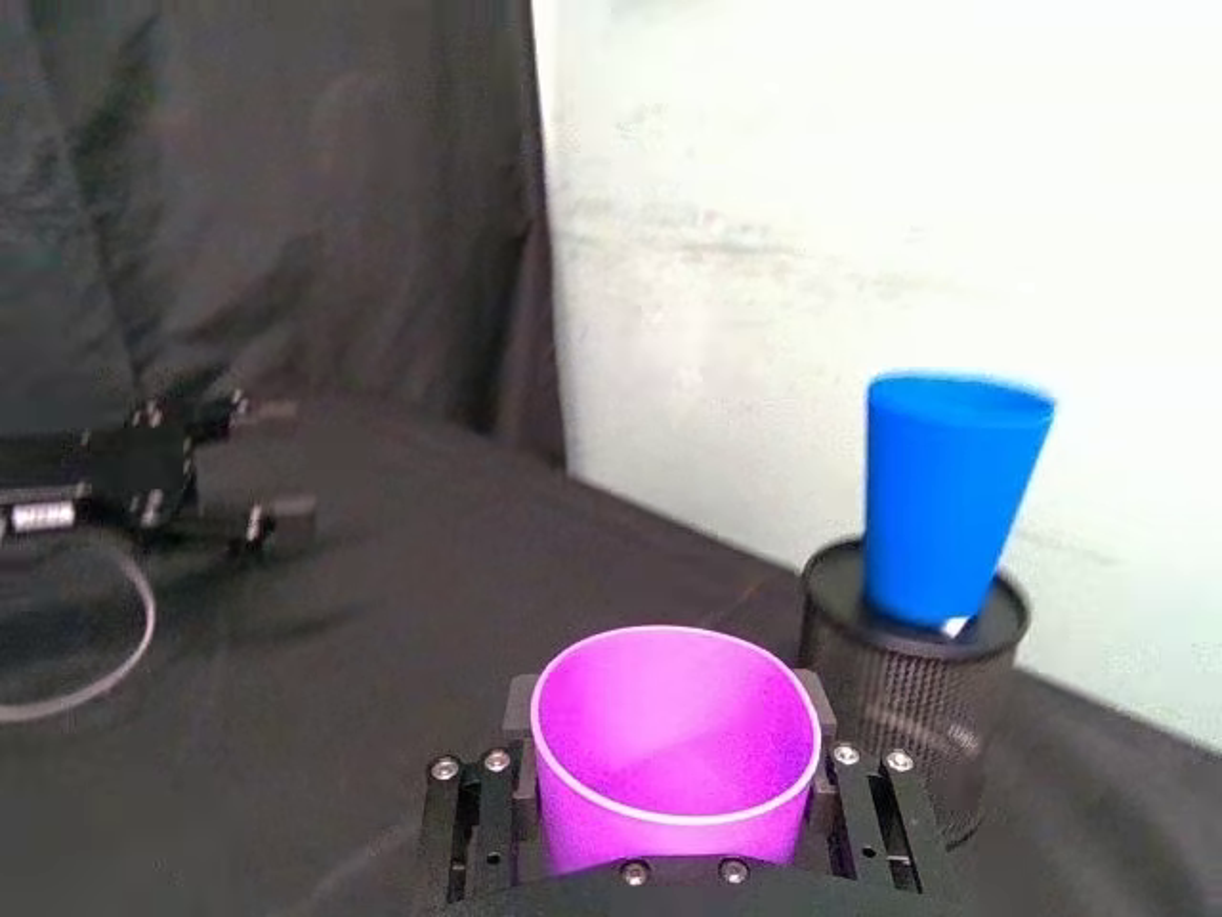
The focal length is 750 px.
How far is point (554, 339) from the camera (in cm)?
101.9
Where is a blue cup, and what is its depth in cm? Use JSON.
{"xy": [951, 440], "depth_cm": 24.4}
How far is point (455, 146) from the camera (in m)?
0.865
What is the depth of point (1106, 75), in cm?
52.5
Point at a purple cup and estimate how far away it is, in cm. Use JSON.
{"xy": [676, 734], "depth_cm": 16.5}
